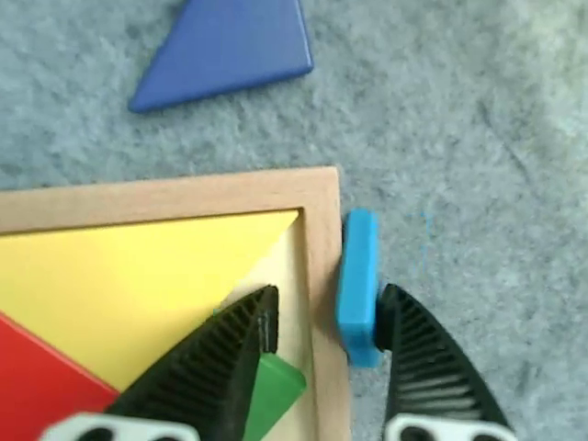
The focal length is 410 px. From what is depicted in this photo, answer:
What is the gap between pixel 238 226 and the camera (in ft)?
0.362

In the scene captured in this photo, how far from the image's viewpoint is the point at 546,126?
122mm

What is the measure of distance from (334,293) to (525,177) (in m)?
0.067

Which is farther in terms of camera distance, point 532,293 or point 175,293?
point 532,293

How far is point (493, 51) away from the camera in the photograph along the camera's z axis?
11.7cm

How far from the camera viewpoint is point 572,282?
132 millimetres

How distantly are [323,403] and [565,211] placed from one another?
0.094 m

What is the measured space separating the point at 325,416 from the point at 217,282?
5.3cm

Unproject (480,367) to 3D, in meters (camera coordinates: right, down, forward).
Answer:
(0.057, 0.047, 0.135)

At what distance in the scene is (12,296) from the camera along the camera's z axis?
10.7 centimetres

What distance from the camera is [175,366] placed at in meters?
0.088

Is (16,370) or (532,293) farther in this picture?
(532,293)

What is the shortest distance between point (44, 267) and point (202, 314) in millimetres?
42

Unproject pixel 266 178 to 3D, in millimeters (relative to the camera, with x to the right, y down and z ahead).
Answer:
(-10, -11, 109)

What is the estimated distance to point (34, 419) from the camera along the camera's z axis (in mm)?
114

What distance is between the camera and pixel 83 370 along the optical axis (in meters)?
0.112

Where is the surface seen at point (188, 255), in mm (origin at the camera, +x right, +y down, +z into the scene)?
(-31, 9, 110)

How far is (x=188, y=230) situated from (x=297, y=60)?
0.169ft

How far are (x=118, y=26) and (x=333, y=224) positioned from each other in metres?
0.076

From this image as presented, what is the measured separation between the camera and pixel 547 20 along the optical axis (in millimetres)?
117
